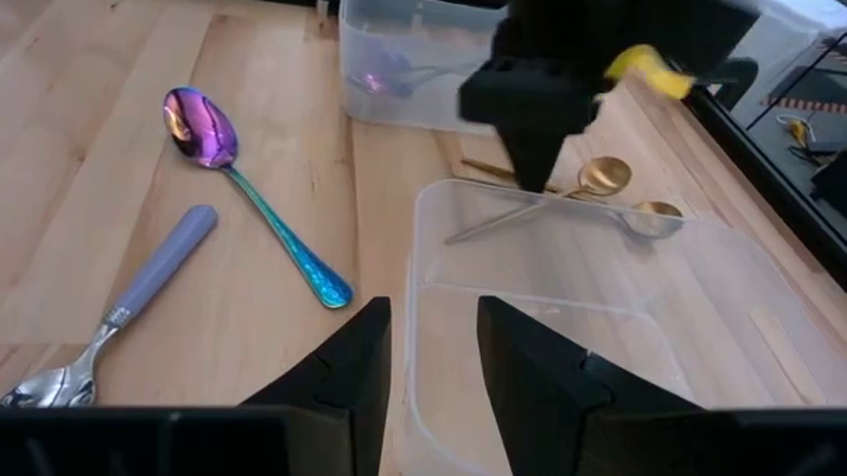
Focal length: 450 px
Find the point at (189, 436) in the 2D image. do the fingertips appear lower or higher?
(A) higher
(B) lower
(A)

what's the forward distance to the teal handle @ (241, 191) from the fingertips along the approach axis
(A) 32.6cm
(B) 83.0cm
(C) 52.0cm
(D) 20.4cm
(D)

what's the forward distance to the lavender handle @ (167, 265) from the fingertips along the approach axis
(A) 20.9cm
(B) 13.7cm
(B)

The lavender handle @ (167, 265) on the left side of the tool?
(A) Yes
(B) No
(A)

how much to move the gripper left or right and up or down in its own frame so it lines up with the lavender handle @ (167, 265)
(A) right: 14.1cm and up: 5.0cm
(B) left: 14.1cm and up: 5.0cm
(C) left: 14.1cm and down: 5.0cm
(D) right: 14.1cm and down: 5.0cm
(C)

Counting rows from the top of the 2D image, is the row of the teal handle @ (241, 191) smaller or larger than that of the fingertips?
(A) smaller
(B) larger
(A)

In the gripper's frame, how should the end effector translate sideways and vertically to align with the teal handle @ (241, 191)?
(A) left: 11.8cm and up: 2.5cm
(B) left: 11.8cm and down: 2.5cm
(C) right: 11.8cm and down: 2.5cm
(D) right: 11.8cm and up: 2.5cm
(B)

